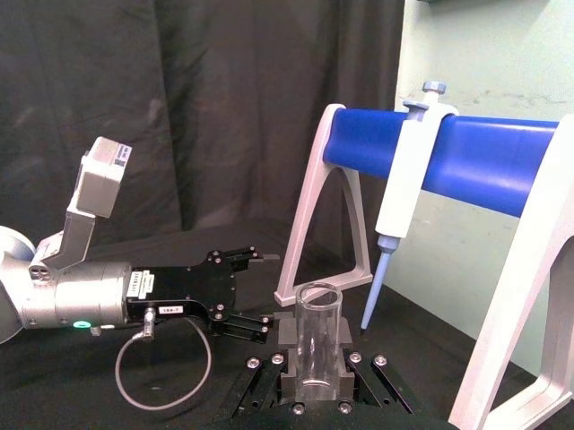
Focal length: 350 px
> Tell me whether point (150, 327) is closer to the camera than point (82, 30).
[1] No [2] Yes
[2]
> What's the length of the vector from point (103, 382) to point (150, 327)?
[1] 5 in [2] 21 in [3] 10 in
[1]
> Looking at this photo, what's the depth of point (489, 159)?
[1] 11 in [2] 23 in [3] 5 in
[1]
> How big is the depth gap between point (107, 124) and point (103, 382)?
[1] 21 in [2] 11 in [3] 41 in
[2]
> Straight-line distance, point (107, 124) to point (489, 159)?
[1] 24 in [2] 113 in [3] 11 in [4] 52 in
[1]
> Tell me how far it is between point (82, 30) and point (538, 368).
[1] 28 in [2] 40 in [3] 20 in [4] 56 in
[2]
> What's the depth to point (519, 61)?
[1] 24 in [2] 49 in
[1]
> Is point (538, 368) more distant from the camera than 56 in?
[1] Yes [2] No
[2]
